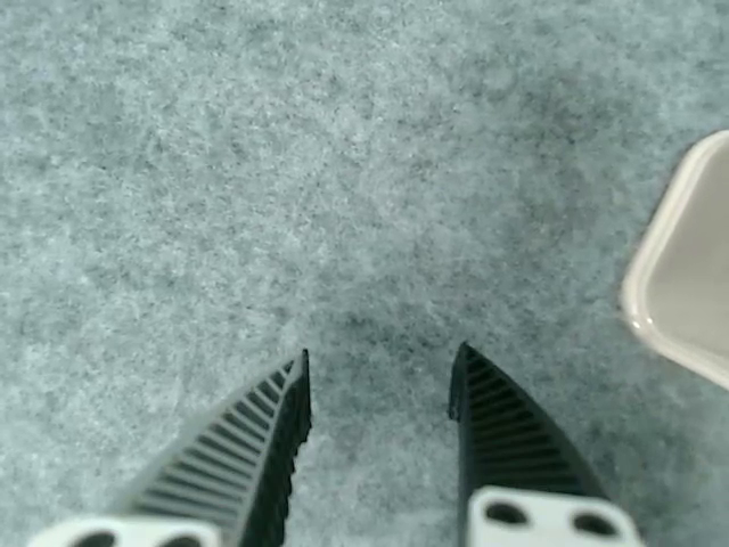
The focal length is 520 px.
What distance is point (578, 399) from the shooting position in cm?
12.9

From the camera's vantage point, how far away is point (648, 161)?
0.130m

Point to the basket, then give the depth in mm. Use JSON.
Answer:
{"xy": [685, 286], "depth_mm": 128}

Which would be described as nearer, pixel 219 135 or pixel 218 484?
pixel 218 484

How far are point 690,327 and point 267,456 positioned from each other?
106 mm

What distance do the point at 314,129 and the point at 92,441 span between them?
0.294 feet

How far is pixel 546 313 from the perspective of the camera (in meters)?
0.129

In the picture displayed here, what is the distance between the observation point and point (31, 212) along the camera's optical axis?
12.1 cm

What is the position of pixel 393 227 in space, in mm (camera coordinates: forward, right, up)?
(126, 9, 10)

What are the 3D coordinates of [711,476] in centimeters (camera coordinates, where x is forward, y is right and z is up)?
(13.2, 9.1, -5.3)

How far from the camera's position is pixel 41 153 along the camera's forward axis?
0.398 feet

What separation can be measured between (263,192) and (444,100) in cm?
4.9

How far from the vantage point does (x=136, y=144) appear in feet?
0.402

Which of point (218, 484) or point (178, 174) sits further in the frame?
point (178, 174)

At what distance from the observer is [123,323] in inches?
4.80

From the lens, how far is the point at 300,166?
125 mm

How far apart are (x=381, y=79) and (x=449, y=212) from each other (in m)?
0.036
